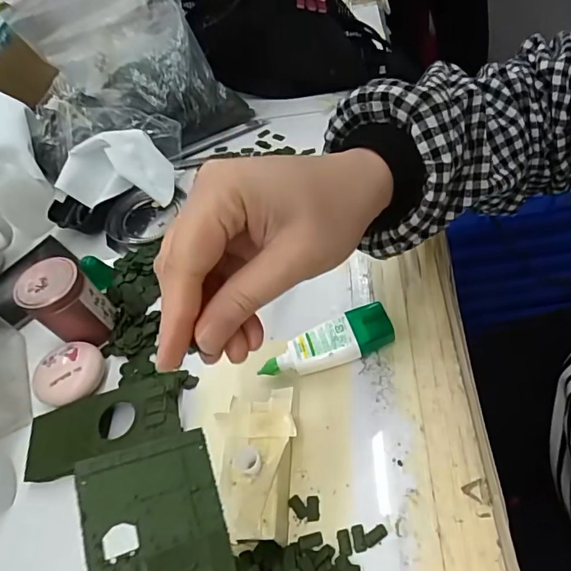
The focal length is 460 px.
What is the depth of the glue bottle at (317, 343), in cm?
33.3
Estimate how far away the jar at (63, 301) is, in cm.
35.2
